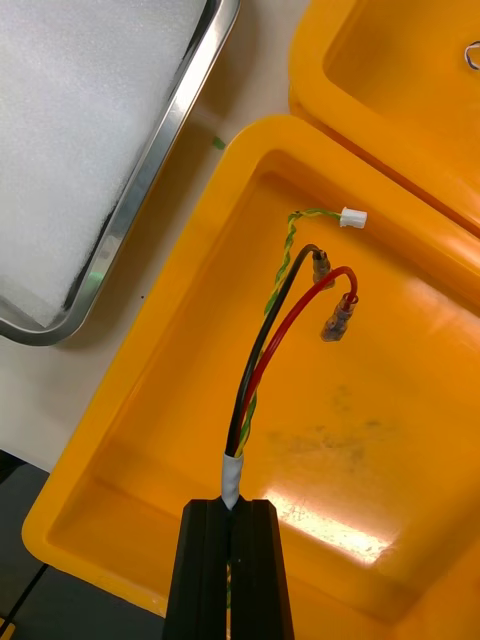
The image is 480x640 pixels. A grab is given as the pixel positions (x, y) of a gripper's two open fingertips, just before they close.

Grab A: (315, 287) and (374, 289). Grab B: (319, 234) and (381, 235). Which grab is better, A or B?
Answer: A

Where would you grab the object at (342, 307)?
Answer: [[297, 297], [386, 314]]

